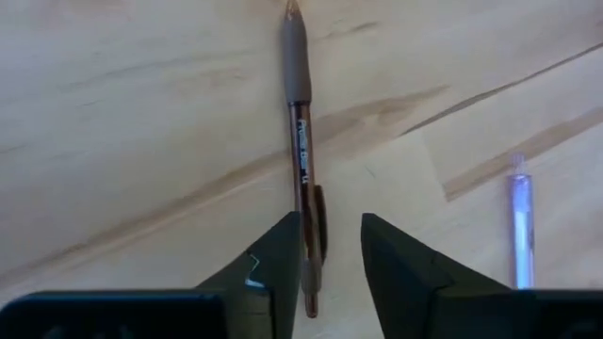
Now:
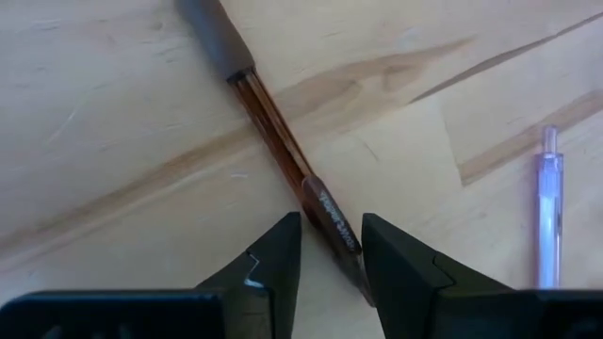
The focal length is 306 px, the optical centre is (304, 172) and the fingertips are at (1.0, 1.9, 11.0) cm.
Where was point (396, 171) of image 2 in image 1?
[390, 188]
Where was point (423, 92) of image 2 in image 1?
[411, 127]
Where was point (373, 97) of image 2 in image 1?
[373, 131]
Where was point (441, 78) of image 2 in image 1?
[426, 116]
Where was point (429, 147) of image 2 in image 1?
[417, 169]
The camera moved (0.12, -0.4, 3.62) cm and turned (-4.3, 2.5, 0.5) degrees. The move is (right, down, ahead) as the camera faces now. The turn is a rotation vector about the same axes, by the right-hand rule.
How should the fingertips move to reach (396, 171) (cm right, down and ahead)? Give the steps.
Match in image 1: (390, 188)
Lens distortion: small
Without the rotation = (390, 188) rotated by (4.3, -2.5, -0.5) degrees = (376, 164)
Shift in x = 376 − 396 = -20 px
Pixels from centre = 376 − 304 = 72 px
Depth = (focal length × move right − pixels from centre × move ahead) ÷ shift = (306 × 0.12 − 72 × 3.62) ÷ (-20) = (36.72 − 260.64) ÷ (-20) = -223.92 ÷ (-20) = 11.2 cm
Right of the camera = (x − centre x) × depth ÷ focal length = (396 − 304) × 11.2 ÷ 306 = 3.4 cm
Down from the camera = (y − centre y) × depth ÷ focal length = (171 − 172) × 11.2 ÷ 306 = 0.0 cm
Offset = (right, down, depth) − fingertips = (3.4, 0.0, 11.2) − (1.0, 1.9, 11.0) = (2.4, -1.9, 0.2) cm
Between the fingers? maybe
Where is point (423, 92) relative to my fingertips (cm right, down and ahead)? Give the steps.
Match in image 1: (411, 127)
Lens distortion: small
Without the rotation = (411, 127) rotated by (4.3, -2.5, -0.5) degrees = (397, 103)
Shift in x = 397 − 423 = -26 px
Pixels from centre = 397 − 304 = 93 px
Depth = (focal length × move right − pixels from centre × move ahead) ÷ shift = (306 × 0.12 − 93 × 3.62) ÷ (-26) = (36.72 − 336.66) ÷ (-26) = -299.94 ÷ (-26) = 11.5 cm
Right of the camera = (x − centre x) × depth ÷ focal length = (423 − 304) × 11.5 ÷ 306 = 4.5 cm
Down from the camera = (y − centre y) × depth ÷ focal length = (92 − 172) × 11.5 ÷ 306 = -3.0 cm
Offset = (right, down, depth) − fingertips = (4.5, -3.0, 11.5) − (1.0, 1.9, 11.0) = (3.5, -4.9, 0.5) cm
Between the fingers? no
